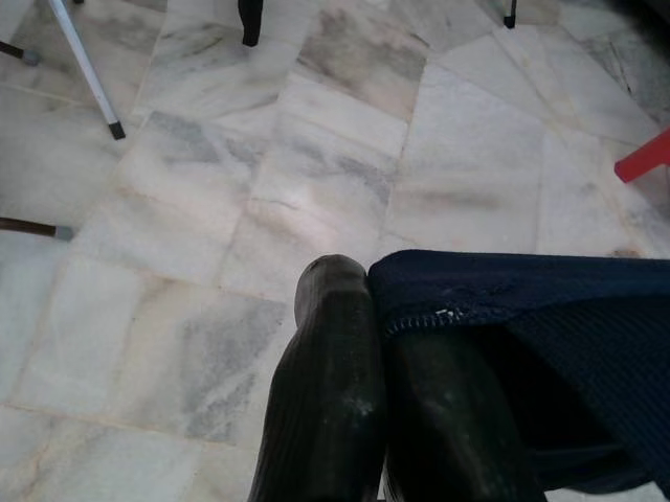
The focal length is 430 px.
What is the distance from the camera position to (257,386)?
692 millimetres

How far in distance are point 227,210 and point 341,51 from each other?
0.520 metres

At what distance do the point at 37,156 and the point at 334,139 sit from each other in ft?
1.951

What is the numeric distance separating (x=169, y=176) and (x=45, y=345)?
1.204ft

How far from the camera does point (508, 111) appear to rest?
102.4cm

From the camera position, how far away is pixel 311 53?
1023 millimetres

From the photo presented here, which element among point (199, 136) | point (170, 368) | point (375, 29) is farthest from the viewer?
point (375, 29)

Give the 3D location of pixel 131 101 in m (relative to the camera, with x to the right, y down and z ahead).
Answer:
(-0.446, -0.314, 0.895)

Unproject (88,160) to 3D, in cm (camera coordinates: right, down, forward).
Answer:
(-49.7, -17.4, 82.6)

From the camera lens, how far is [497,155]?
0.961 m

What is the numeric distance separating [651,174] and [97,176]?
1.236m

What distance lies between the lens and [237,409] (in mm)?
674

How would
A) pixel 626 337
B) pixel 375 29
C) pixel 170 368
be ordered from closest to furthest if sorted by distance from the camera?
pixel 626 337
pixel 170 368
pixel 375 29

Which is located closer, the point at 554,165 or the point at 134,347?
the point at 134,347

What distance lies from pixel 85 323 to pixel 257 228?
0.332 metres

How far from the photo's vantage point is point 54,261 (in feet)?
2.391

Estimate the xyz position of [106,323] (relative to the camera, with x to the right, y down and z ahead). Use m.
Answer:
(-0.389, 0.126, 0.696)

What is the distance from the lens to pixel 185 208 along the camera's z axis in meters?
0.808

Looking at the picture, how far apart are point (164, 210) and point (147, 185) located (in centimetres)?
6.8

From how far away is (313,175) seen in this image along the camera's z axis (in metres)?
0.876

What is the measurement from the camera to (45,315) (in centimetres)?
68.9

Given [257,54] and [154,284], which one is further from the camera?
[257,54]

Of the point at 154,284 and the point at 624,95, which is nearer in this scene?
the point at 154,284
